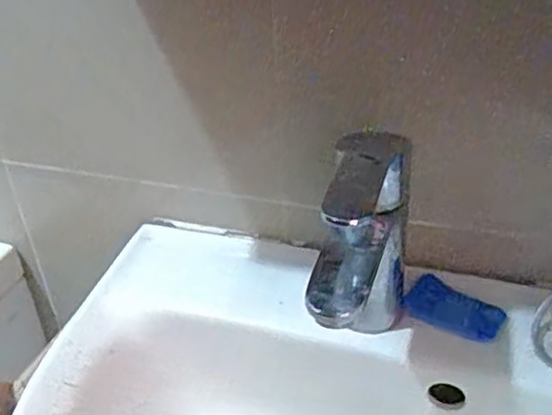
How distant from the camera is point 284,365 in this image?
0.54 meters

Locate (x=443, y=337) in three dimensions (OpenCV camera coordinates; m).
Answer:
(0.127, 0.099, 0.493)

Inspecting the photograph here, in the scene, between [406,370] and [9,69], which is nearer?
[406,370]

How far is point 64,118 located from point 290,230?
0.24 metres

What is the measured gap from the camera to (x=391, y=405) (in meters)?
0.51

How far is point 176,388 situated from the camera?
55.6 cm

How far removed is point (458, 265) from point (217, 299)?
8.06 inches

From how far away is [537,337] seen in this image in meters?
0.49

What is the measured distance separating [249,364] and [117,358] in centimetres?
11.1

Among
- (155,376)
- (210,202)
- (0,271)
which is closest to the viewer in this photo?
(155,376)

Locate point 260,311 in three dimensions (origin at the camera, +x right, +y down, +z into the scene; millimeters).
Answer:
(-13, 87, 542)

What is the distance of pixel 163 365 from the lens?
21.84 inches

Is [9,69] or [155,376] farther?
[9,69]

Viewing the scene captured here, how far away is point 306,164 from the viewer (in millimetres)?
534

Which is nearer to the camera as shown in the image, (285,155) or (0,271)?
(285,155)

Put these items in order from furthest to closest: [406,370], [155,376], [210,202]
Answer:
1. [210,202]
2. [155,376]
3. [406,370]

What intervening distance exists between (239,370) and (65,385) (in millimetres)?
144

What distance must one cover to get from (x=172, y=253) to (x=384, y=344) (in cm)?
22.1

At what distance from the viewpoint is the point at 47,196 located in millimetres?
829

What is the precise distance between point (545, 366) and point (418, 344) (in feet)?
0.29

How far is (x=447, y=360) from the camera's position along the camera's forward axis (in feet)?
1.58

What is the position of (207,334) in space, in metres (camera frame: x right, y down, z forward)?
(-0.058, 0.108, 0.546)

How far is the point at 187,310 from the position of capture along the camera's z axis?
1.809 feet
